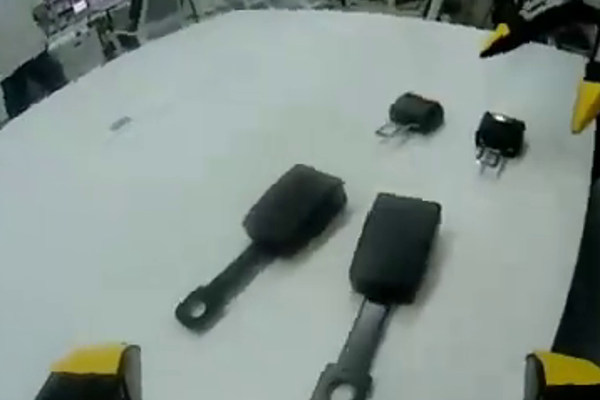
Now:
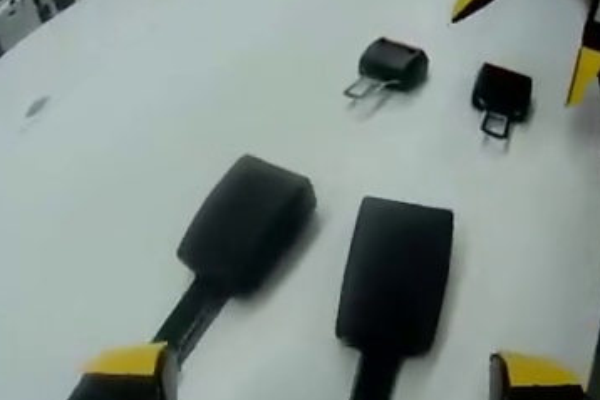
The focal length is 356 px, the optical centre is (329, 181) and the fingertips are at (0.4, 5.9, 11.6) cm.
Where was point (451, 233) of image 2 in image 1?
[438, 219]
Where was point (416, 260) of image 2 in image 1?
[410, 235]
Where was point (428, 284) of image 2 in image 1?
[417, 252]
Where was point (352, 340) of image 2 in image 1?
[359, 288]
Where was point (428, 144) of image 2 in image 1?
[436, 170]
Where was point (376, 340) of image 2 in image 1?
[375, 288]
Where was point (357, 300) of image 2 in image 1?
[365, 260]
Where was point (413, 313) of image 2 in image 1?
[403, 270]
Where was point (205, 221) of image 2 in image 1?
[265, 204]
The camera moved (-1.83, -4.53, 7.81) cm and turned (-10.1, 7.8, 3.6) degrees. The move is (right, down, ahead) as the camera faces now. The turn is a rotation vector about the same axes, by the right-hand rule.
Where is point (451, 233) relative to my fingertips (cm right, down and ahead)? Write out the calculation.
Same point in image 1: (438, 219)
Lens distortion: small
Corrected for the turn = (438, 219) rotated by (10.1, -7.8, -3.6) degrees = (387, 151)
Disparity in y = 151 - 233 = -82 px
Pixels from centre = 151 - 181 = -30 px
Depth = (focal length * move down - pixels from centre * move ahead) / disparity = (356 * (-4.53) - (-30) * 7.81) / (-82) = (-1612.68 - (-234.3)) / (-82) = -1378.38 / (-82) = 16.8 cm
Right of the camera ≈ 6.0 cm
Down from the camera ≈ 2.6 cm
Offset = (right, down, depth) - fingertips = (6.0, 2.6, 16.8) - (0.4, 5.9, 11.6) = (5.6, -3.3, 5.2) cm
Between the fingers? no
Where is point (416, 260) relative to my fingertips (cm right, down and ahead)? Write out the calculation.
Same point in image 1: (410, 235)
Lens distortion: small
Corrected for the turn = (410, 235) rotated by (10.1, -7.8, -3.6) degrees = (361, 168)
Disparity in y = 168 - 260 = -92 px
Pixels from centre = 168 - 181 = -13 px
Depth = (focal length * move down - pixels from centre * move ahead) / disparity = (356 * (-4.53) - (-13) * 7.81) / (-92) = (-1612.68 - (-101.53)) / (-92) = -1511.15 / (-92) = 16.4 cm
Right of the camera ≈ 4.1 cm
Down from the camera ≈ 3.8 cm
Offset = (right, down, depth) - fingertips = (4.1, 3.8, 16.4) - (0.4, 5.9, 11.6) = (3.7, -2.1, 4.8) cm
Between the fingers? no
